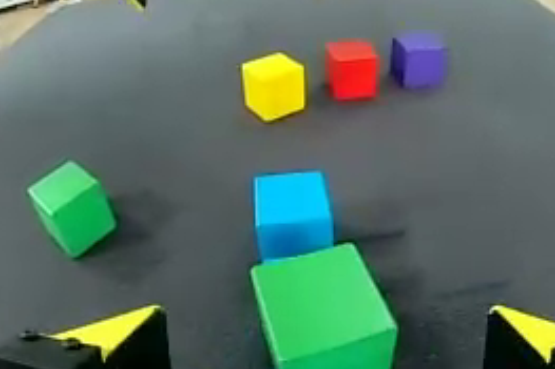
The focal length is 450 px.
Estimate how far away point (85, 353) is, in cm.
6.7
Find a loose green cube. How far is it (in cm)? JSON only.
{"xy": [70, 207], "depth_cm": 17.7}
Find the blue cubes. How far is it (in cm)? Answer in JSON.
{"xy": [292, 211], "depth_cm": 17.5}
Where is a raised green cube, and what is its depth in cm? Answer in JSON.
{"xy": [323, 323], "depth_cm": 10.0}
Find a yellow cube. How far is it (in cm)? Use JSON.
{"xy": [271, 85], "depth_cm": 27.5}
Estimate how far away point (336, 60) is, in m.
0.292
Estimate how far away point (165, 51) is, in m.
0.377
